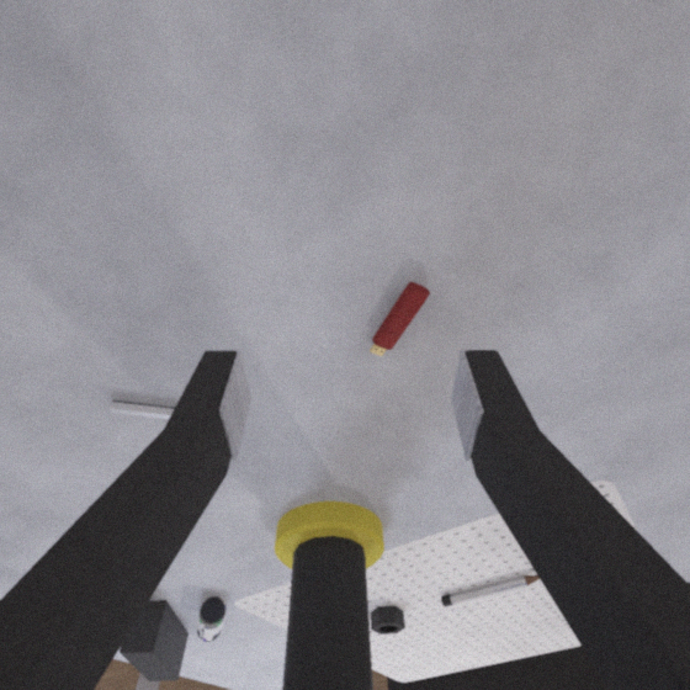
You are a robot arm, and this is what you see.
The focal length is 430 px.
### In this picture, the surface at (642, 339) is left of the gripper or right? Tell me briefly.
The answer is right.

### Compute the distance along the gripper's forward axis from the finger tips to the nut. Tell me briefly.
3.5in or so.

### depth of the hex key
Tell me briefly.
Around 10.3in.

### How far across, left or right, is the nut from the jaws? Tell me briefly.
Estimate: 1.7in right.

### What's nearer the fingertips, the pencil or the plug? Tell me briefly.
Pretty sure it's the plug.

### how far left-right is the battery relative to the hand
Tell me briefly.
Probably 5.3in left.

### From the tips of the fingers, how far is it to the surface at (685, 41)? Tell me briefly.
The gap is 6.8in.

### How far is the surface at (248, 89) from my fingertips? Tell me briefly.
My estimate: 4.7in.

